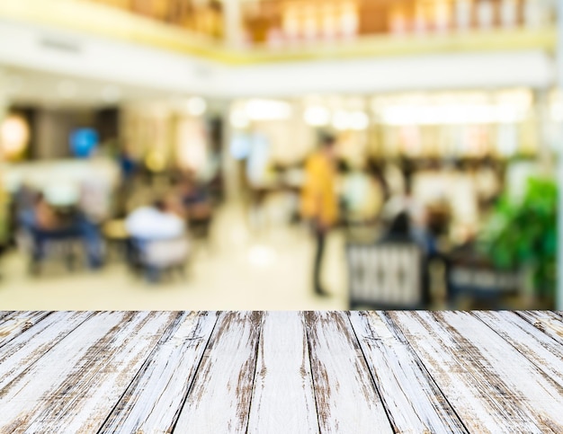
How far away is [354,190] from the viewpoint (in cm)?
1173

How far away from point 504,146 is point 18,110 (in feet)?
36.7

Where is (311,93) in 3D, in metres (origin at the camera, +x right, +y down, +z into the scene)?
(0.61, -2.51, 12.94)

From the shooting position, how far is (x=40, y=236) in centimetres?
797

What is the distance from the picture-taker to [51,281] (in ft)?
24.8

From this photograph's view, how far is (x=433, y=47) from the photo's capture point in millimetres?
11930

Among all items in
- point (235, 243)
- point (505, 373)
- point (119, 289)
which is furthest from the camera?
point (235, 243)

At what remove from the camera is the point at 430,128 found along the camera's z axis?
52.5 ft

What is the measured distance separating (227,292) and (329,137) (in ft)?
6.54

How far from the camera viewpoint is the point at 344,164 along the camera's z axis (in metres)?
13.0

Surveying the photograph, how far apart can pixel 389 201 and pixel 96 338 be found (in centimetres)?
804

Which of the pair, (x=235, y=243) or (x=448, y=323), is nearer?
(x=448, y=323)

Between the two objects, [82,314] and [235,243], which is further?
[235,243]

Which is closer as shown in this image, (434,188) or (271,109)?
(434,188)

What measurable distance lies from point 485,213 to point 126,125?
1064 cm

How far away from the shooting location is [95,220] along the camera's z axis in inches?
340

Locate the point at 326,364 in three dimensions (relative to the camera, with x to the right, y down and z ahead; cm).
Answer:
(9, 29, 127)

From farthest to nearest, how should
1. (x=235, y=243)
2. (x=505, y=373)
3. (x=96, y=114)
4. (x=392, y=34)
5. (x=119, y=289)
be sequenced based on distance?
(x=96, y=114) > (x=392, y=34) > (x=235, y=243) > (x=119, y=289) > (x=505, y=373)

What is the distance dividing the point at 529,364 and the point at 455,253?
448cm

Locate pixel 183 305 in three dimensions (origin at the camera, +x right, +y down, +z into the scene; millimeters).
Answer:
(-972, 879, 6309)

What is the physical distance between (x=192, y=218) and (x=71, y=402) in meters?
7.83

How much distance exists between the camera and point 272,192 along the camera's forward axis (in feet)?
39.4

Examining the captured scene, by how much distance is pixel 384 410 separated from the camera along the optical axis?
1061mm
